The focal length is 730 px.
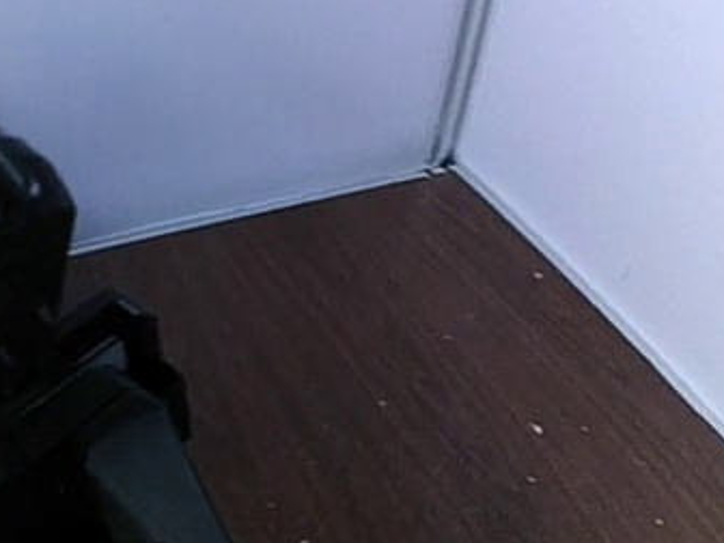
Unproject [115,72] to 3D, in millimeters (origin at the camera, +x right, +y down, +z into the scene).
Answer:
(-232, -191, 650)

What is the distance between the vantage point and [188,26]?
664 millimetres

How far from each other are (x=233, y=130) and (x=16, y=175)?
724 mm

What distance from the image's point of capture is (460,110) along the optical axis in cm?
92.8

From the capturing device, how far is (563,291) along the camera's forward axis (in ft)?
2.558

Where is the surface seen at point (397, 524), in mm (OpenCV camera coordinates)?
(31, 191, 535)

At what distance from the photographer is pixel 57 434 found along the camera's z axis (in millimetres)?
128

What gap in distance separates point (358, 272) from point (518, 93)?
301 mm

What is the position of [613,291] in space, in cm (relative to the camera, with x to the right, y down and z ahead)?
(28.2, 2.4, 78.9)

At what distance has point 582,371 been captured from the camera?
27.30 inches

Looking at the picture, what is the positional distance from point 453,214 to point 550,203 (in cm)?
11.7

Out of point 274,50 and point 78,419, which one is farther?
point 274,50

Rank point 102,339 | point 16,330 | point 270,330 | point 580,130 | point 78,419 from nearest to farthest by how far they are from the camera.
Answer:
point 16,330 < point 78,419 < point 102,339 < point 270,330 < point 580,130

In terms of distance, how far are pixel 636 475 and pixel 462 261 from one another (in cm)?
29.7

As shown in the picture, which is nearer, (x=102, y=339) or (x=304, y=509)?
(x=102, y=339)

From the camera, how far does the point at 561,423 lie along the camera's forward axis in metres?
0.639

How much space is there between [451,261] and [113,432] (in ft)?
2.200

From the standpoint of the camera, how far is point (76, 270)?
0.672m

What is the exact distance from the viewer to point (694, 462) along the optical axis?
62.7 centimetres

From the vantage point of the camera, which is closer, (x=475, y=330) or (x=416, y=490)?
(x=416, y=490)

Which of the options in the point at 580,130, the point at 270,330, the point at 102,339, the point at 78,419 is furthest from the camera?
the point at 580,130

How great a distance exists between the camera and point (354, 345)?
668 mm

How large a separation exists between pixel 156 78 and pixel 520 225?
1.476 ft
